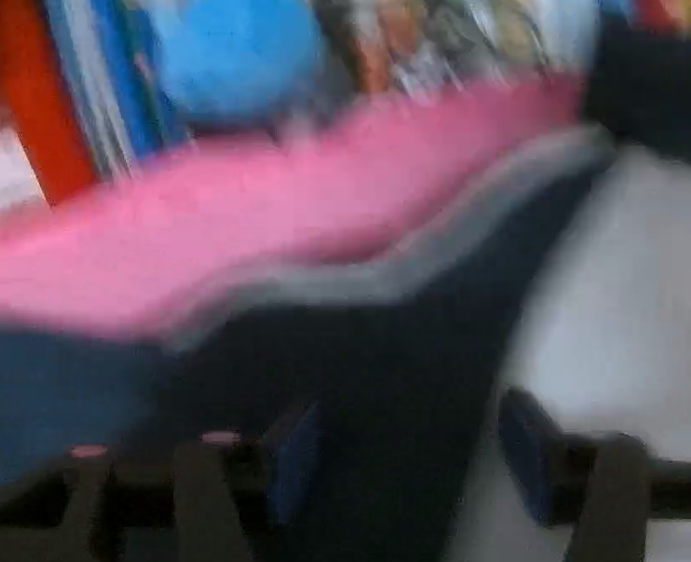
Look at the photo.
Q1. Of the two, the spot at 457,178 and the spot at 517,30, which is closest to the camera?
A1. The spot at 457,178 is closest.

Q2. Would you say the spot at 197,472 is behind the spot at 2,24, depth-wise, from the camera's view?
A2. no

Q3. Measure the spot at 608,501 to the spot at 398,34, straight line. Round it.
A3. roughly 12 inches

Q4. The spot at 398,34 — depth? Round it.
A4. About 13 inches.

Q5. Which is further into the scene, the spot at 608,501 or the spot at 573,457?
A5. Probably the spot at 573,457.

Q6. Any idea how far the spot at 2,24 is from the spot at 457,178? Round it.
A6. Looks like 9 inches.

